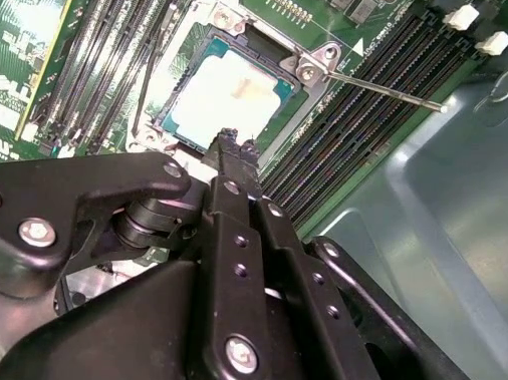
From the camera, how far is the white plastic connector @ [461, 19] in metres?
Roughly 0.157 metres.
